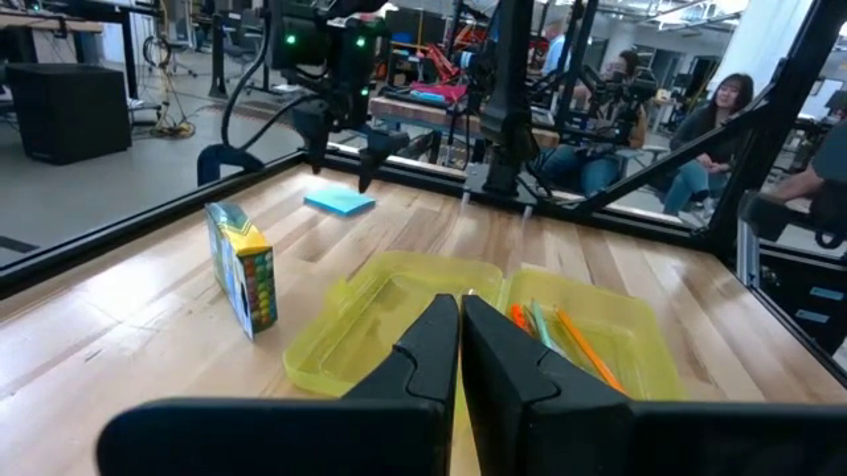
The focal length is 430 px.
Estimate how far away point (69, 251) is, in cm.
38.2
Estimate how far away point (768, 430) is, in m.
0.035
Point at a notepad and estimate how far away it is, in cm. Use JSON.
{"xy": [339, 200], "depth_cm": 62.0}
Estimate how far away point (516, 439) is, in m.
0.063
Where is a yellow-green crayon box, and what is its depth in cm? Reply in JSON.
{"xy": [242, 251], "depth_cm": 31.3}
